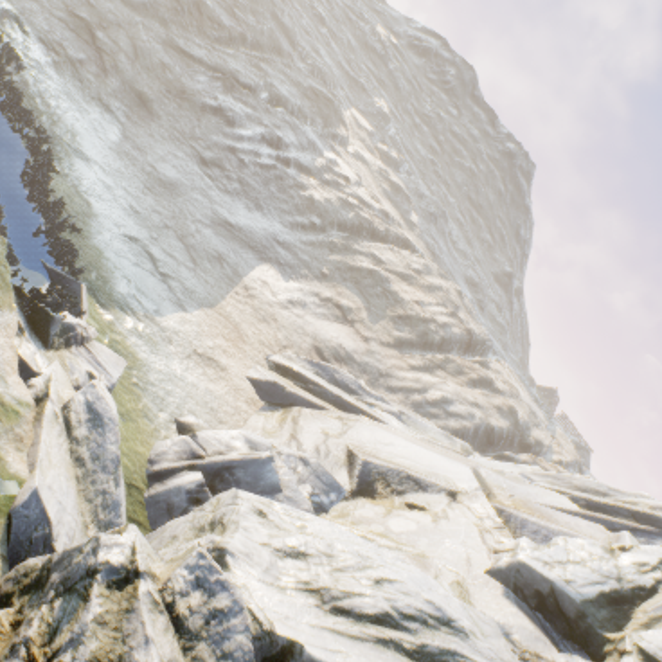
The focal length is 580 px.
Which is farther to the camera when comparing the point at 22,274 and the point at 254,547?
the point at 22,274

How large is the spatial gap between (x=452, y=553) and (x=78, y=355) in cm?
966

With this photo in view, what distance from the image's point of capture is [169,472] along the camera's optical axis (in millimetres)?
12595

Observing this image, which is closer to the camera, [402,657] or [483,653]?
[402,657]

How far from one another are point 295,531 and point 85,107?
1906 centimetres

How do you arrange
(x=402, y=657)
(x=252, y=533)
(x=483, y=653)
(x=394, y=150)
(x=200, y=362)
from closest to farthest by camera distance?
(x=402, y=657), (x=252, y=533), (x=483, y=653), (x=200, y=362), (x=394, y=150)

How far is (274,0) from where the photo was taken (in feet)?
157

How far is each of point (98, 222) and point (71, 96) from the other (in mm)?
7009

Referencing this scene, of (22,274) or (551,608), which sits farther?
(551,608)

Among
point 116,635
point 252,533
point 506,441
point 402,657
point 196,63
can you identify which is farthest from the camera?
point 506,441

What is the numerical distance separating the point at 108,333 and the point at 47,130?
8.64 m

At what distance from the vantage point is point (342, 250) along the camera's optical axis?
1397 inches

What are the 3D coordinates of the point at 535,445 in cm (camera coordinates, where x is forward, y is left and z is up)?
(3925, -1278, -688)

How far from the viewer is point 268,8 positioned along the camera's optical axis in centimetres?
4637

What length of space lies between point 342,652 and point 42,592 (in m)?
3.85

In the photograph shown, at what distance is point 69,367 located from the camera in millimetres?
11639

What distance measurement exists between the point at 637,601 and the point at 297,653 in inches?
363

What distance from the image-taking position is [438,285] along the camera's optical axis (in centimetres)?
4363

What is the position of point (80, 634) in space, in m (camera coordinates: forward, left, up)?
(5.64, 2.37, -2.78)

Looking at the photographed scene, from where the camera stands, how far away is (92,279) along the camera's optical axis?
15.3m

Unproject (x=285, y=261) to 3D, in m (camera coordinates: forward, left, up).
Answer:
(30.10, 2.49, 3.81)

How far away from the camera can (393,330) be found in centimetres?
3446

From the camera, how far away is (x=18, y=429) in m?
8.63
